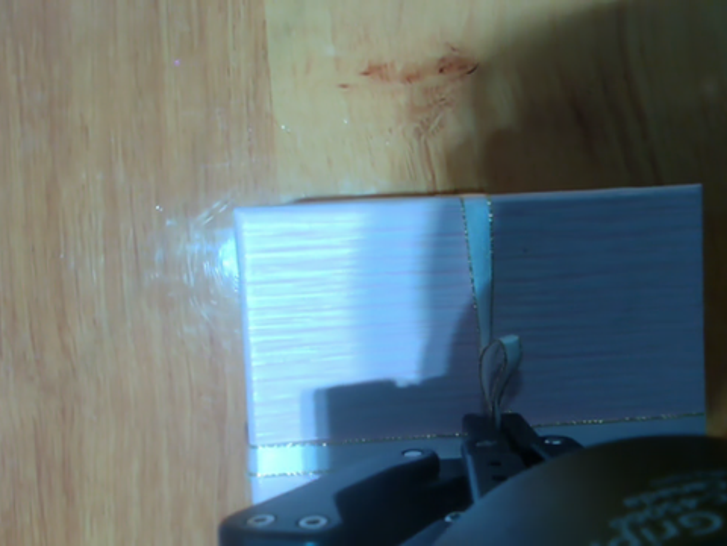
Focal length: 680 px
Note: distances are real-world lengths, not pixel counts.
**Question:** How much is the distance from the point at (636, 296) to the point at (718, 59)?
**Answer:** approximately 7 in

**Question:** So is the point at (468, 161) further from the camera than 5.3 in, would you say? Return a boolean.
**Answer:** true

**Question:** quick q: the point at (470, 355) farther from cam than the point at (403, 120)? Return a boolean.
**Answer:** false

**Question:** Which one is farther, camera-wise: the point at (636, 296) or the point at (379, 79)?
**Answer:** the point at (379, 79)

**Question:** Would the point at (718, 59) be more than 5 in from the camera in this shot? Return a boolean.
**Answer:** true

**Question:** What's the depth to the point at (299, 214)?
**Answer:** approximately 7 in

